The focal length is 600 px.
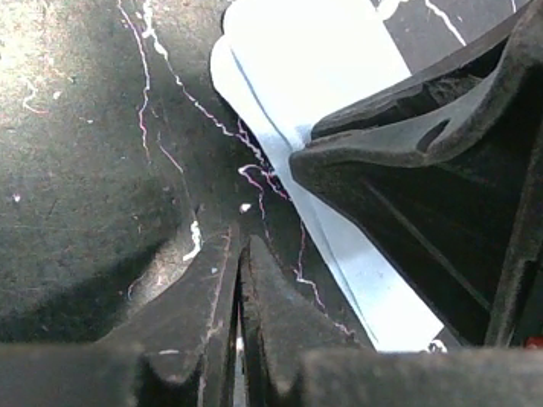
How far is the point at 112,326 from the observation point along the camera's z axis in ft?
0.560

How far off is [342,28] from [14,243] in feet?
0.411

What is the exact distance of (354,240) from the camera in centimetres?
21.0

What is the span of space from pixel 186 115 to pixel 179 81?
0.010 meters

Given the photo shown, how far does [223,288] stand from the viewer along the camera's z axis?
0.345ft

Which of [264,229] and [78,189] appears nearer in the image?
[78,189]

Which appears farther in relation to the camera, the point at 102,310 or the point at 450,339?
the point at 450,339

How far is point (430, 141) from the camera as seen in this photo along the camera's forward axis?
12.4 centimetres

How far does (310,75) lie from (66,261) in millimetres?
97

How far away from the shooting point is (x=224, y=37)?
182mm

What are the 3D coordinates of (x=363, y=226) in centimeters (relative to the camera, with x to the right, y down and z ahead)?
(2.7, 0.6, 17.5)

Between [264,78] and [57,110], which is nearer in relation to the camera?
[57,110]

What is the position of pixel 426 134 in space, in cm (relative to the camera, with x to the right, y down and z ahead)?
(3.3, -1.5, 12.9)

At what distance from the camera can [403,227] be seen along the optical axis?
0.159 metres

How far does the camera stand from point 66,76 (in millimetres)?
160

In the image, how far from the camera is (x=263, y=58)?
0.189 metres

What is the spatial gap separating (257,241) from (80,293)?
6.0 cm
